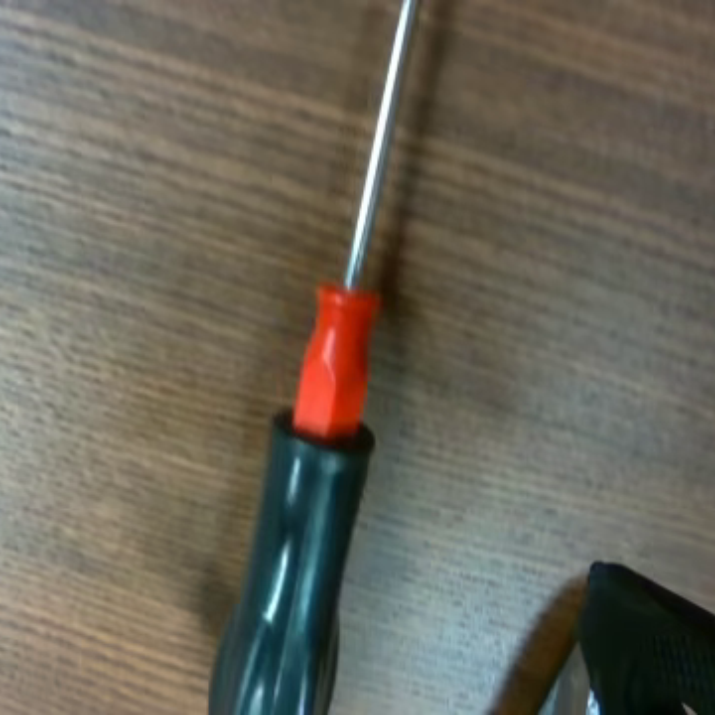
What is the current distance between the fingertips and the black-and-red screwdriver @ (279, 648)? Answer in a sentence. Measured from the fingertips, the black-and-red screwdriver @ (279, 648) is 24mm away.
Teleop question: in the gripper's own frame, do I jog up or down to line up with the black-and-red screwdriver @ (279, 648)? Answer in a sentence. In the end effector's frame, the vertical direction toward the black-and-red screwdriver @ (279, 648) is down.
